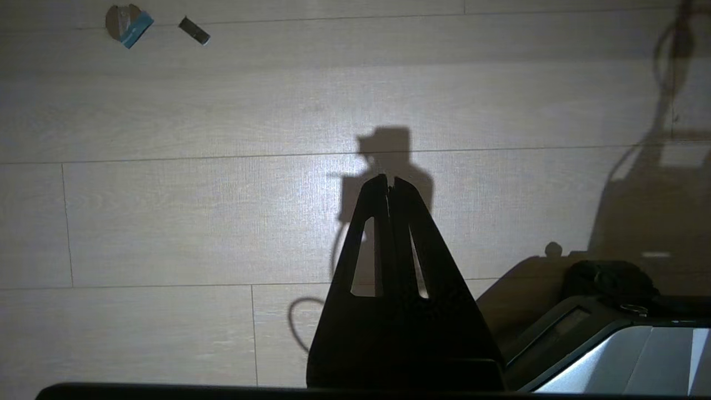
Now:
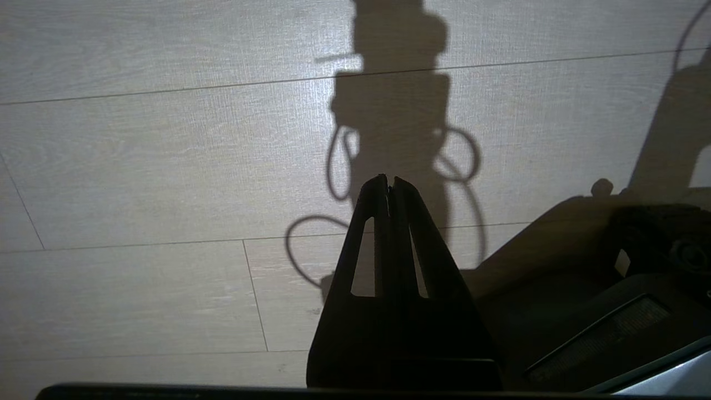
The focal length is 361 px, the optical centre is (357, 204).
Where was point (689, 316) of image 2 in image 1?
[605, 314]
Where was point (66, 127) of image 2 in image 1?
[124, 181]
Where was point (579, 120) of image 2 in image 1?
[527, 193]
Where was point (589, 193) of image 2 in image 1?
[543, 254]
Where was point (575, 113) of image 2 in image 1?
[524, 188]
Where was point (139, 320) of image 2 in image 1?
[140, 363]
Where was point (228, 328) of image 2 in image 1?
[223, 376]
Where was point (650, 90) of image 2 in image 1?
[577, 174]
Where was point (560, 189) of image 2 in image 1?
[519, 250]
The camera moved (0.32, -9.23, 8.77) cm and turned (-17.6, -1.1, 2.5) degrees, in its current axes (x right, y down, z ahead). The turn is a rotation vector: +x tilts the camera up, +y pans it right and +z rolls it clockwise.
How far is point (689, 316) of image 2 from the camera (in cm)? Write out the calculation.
Match in image 1: (605, 314)
Lens distortion: small
Without the rotation = (605, 314) rotated by (17.6, 1.1, -2.5) degrees = (607, 190)
Shift in y = 190 − 316 = -126 px
Pixels from centre = 190 − 204 = -14 px
Depth = (focal length × move down − pixels from centre × move ahead) / shift = (361 × (-9.23) − (-14) × 8.77) / (-126) = (-3332.03 − (-122.78)) / (-126) = -3209.25 / (-126) = 25.5 cm
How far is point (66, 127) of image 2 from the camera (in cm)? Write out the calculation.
Match in image 1: (124, 181)
Lens distortion: small
Without the rotation = (124, 181) rotated by (17.6, 1.1, -2.5) degrees = (116, 76)
Shift in y = 76 − 127 = -51 px
Pixels from centre = 76 − 204 = -128 px
Depth = (focal length × move down − pixels from centre × move ahead) / shift = (361 × (-9.23) − (-128) × 8.77) / (-51) = (-3332.03 − (-1122.56)) / (-51) = -2209.47 / (-51) = 43.3 cm
